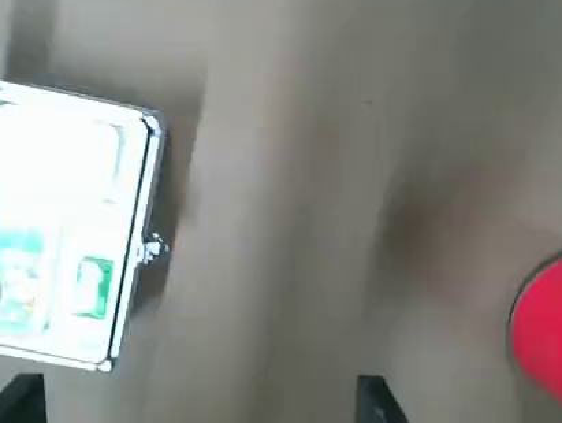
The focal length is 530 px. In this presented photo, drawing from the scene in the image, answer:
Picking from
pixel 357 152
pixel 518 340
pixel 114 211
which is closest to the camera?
pixel 114 211

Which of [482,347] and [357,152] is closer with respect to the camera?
[357,152]

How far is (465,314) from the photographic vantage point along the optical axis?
0.676 meters

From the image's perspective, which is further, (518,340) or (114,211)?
(518,340)

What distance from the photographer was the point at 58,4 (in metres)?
0.535

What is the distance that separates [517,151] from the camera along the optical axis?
64.1 centimetres

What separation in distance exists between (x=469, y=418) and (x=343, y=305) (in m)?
0.234

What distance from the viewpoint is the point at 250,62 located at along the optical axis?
1.892ft

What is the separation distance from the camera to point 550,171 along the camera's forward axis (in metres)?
0.652

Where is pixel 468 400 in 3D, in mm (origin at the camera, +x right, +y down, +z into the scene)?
(239, 243, 703)

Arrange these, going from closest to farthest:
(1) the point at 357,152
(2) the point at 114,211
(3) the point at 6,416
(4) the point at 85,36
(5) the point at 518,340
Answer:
(3) the point at 6,416, (2) the point at 114,211, (4) the point at 85,36, (1) the point at 357,152, (5) the point at 518,340

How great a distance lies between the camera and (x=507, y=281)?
26.55 inches

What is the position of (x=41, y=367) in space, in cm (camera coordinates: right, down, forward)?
(-28.9, 18.9, 61.5)

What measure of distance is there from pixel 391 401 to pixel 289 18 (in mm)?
512

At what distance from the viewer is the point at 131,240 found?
1.584 ft

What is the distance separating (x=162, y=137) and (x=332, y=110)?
0.199 m

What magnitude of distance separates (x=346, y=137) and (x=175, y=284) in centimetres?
26.0

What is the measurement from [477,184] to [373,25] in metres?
0.221

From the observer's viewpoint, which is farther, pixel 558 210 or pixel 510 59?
pixel 558 210

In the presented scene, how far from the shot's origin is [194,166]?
59.2cm

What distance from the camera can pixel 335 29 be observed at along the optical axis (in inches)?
22.94

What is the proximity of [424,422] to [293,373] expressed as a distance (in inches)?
7.41

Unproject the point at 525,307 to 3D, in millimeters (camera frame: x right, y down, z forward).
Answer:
(289, 114, 657)
